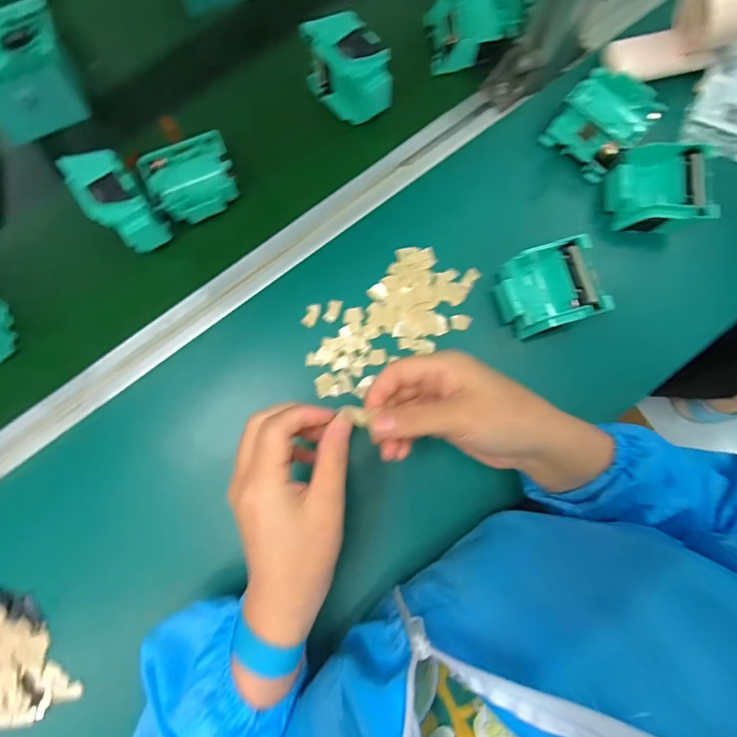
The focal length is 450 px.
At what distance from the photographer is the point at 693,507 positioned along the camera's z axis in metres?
0.313

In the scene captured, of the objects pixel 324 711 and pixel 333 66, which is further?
pixel 333 66

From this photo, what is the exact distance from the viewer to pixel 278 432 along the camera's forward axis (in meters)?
0.278

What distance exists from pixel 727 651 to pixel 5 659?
20.02 inches

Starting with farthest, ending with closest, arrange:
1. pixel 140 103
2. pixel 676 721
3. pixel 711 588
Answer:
pixel 140 103, pixel 711 588, pixel 676 721

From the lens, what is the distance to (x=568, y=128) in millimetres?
420

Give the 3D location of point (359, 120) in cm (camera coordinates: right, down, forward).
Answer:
(-0.9, -24.8, 44.5)

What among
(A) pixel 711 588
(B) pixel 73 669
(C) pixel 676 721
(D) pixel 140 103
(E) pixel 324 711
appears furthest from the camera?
(D) pixel 140 103

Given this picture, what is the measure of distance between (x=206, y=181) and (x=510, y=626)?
41.5 cm

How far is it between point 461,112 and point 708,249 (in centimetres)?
34.5

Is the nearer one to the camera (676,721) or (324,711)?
(676,721)

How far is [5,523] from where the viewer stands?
39.0cm

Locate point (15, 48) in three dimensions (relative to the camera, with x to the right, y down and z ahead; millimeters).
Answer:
(-354, -321, 446)

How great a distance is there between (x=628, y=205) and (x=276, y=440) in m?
0.373

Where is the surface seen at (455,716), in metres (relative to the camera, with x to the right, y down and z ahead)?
(0.044, 0.176, 0.225)

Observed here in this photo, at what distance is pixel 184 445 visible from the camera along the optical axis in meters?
0.438

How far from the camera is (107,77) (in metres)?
0.465

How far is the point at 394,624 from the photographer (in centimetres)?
27.4

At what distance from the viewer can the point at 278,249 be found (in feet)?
1.418

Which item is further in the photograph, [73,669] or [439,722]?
[73,669]

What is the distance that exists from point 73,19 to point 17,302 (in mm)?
306

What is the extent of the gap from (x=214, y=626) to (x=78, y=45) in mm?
576

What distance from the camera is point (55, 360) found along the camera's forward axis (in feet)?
1.520
